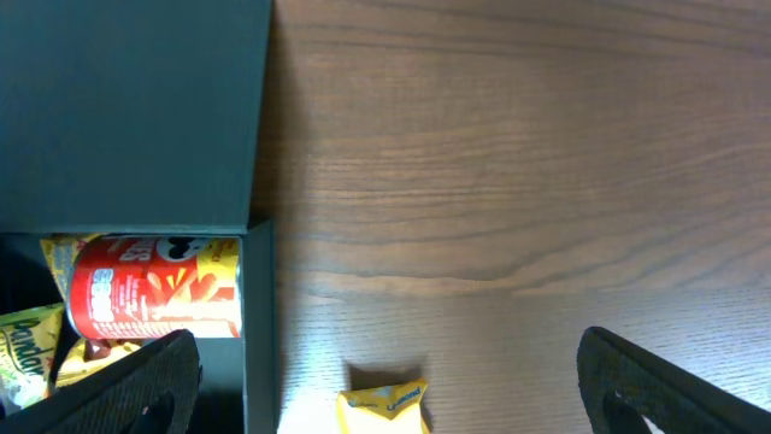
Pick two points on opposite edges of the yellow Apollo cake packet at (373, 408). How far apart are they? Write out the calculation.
Actual size ≈ 6.4 cm
Opposite edges: (336, 410), (419, 406)
Size in the image = sqrt((419 - 336)^2 + (410 - 406)^2) = 83 px
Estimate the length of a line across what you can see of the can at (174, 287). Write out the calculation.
Actual size ≈ 9.7 cm
Opposite edges: (70, 287), (239, 287)
Size in the image = 239 - 70 = 169 px
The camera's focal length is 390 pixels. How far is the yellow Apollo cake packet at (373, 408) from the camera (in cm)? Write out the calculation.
Distance from the camera = focal length * actual size / size in the image = 390 * 6.4 / 83 = 30.1 cm
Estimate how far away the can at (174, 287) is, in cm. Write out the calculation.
Distance from the camera = focal length * actual size / size in the image = 390 * 9.7 / 169 = 22.4 cm
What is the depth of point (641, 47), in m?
0.308
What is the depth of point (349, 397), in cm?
30.1
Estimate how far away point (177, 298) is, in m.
0.232
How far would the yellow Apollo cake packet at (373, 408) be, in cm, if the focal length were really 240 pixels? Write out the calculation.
Distance from the camera = focal length * actual size / size in the image = 240 * 6.4 / 83 = 18.5 cm
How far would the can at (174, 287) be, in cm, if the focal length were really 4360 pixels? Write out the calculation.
Distance from the camera = focal length * actual size / size in the image = 4360 * 9.7 / 169 = 250.2 cm
